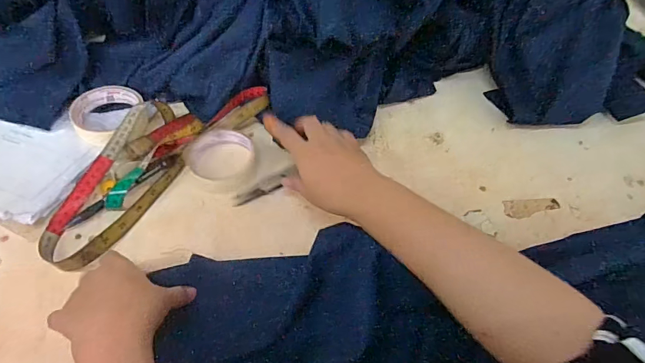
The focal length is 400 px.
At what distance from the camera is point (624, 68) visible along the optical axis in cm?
53.1

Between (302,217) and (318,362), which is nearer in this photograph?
(318,362)

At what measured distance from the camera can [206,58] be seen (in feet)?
1.78

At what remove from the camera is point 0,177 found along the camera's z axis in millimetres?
455

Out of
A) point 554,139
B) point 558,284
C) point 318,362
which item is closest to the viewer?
point 558,284

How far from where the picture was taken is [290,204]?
0.45m

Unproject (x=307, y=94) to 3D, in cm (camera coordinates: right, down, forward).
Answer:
(-1.9, -10.8, 49.7)

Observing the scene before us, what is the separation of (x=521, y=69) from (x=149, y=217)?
0.51m

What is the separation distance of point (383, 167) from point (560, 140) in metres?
0.24

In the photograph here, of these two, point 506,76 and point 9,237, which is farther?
point 506,76

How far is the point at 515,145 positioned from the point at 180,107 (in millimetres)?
452

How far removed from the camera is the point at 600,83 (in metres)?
0.53

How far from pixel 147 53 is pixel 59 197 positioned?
0.743ft

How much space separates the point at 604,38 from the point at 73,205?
687 millimetres

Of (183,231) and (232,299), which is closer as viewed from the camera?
(232,299)

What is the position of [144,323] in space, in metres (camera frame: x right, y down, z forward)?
(-0.133, 0.106, 0.298)

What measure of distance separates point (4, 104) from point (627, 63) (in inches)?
32.74

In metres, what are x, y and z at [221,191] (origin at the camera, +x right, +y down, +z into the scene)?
(-0.119, 0.011, 0.470)

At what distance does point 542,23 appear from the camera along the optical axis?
0.53m

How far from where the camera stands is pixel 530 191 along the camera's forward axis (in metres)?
0.48

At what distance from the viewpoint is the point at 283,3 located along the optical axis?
0.52 meters

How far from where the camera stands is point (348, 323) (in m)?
0.35

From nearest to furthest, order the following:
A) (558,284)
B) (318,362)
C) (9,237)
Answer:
(558,284) → (318,362) → (9,237)
